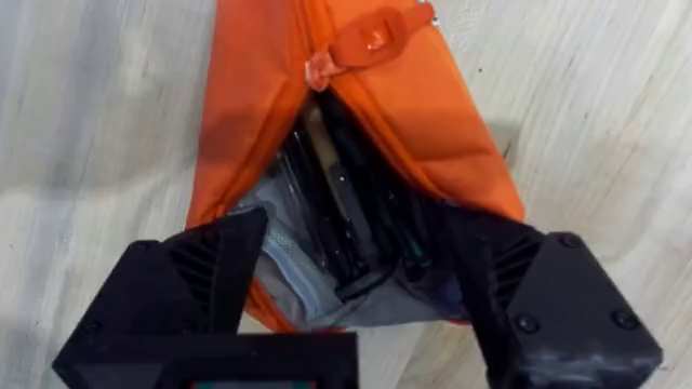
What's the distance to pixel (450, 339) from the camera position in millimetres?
Roughly 259 mm
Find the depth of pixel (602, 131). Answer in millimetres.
Roughly 229 mm
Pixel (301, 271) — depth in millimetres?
Roughly 237 mm
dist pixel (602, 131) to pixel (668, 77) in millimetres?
Roughly 45 mm
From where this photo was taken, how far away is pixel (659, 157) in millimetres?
Roughly 232 mm
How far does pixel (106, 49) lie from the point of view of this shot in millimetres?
Roughly 221 mm
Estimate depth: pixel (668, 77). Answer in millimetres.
Roughly 222 mm
